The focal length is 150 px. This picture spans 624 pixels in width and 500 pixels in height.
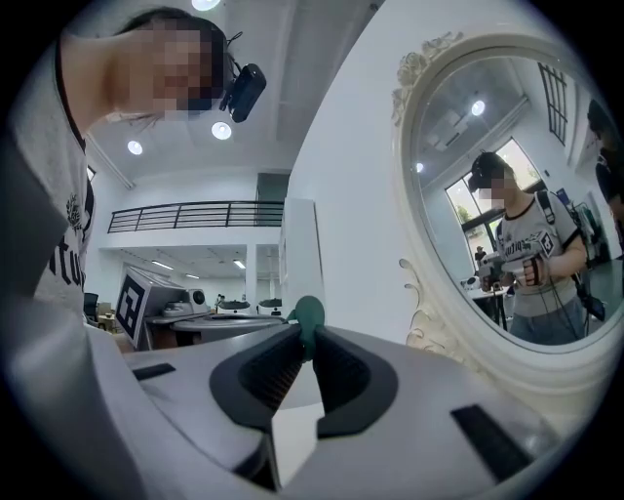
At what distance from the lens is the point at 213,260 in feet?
12.686

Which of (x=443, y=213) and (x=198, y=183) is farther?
(x=198, y=183)

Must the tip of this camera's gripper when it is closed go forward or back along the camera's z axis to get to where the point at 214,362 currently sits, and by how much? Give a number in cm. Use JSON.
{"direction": "back", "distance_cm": 5.6}

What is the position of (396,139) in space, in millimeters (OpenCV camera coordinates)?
(211, -278, 292)

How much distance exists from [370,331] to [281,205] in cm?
387.5

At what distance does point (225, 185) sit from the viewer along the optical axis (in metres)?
3.808

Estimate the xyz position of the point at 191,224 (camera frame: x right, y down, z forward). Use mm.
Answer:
(-3119, -643, 3131)

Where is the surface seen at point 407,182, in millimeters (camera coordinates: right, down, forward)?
(220, -157, 293)

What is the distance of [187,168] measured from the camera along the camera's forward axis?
136.49 inches

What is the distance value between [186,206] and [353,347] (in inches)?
187.83

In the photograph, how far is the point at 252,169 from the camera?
4128 mm

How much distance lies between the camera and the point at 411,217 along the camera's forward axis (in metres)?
0.286

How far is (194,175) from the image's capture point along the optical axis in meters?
3.639

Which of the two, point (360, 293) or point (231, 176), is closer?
point (360, 293)

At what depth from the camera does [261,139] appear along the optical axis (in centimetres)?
336.4

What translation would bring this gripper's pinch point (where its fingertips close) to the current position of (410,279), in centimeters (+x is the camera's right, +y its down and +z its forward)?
(23.8, 1.9, 20.0)

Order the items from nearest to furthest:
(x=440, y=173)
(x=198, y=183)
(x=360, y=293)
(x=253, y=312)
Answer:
(x=440, y=173) → (x=360, y=293) → (x=253, y=312) → (x=198, y=183)

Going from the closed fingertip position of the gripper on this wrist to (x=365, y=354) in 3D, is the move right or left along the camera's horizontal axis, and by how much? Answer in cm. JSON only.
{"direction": "right", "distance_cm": 3.4}

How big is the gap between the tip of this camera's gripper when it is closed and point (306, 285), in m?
0.880

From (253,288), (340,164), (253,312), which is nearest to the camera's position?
(340,164)

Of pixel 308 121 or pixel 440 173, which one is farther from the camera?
pixel 308 121

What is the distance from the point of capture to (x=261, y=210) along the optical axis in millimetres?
3705

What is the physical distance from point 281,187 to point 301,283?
3963 mm

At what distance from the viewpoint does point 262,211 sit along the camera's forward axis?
12.180 feet

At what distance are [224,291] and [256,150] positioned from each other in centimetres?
526.6

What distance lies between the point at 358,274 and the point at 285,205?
844 mm

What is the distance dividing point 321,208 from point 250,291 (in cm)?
265.1
